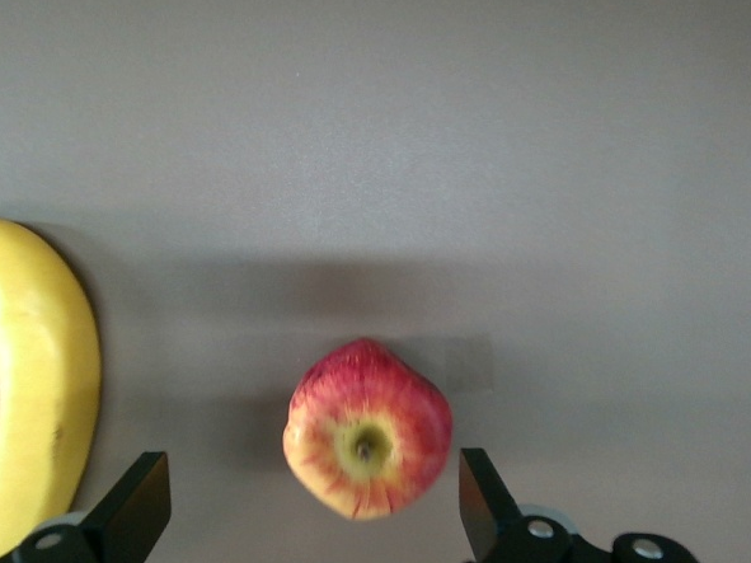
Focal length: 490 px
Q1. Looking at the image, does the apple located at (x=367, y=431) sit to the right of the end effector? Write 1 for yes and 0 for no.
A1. 1

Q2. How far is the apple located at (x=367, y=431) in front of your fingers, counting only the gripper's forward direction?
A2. 32 millimetres

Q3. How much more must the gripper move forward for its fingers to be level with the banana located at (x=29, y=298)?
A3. 58 millimetres

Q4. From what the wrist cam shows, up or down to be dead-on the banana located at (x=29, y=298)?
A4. Up

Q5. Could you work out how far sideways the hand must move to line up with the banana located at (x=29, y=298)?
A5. Left 132 millimetres

